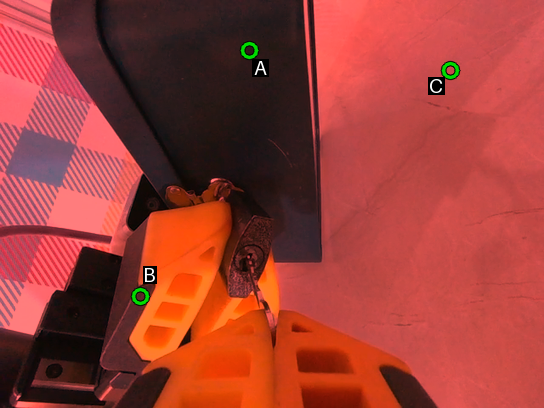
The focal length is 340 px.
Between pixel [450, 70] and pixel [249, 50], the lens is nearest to pixel [249, 50].
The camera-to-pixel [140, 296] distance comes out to 11 cm.
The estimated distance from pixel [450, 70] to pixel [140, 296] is 18 cm.
